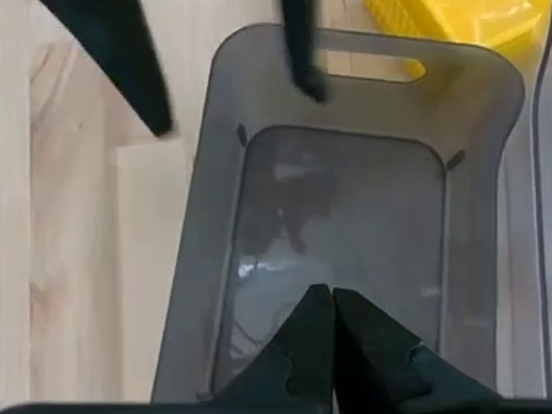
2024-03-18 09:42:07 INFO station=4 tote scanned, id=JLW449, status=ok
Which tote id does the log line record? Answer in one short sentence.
The recorded tote id is JLW449.
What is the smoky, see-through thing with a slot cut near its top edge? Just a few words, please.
A plastic bin with a handle
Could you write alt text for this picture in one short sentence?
A gripper's dark fingers hover over an empty, see-through grey bin on a light wooden surface.
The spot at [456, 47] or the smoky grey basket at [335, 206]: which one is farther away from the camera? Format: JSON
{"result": "smoky grey basket at [335, 206]"}
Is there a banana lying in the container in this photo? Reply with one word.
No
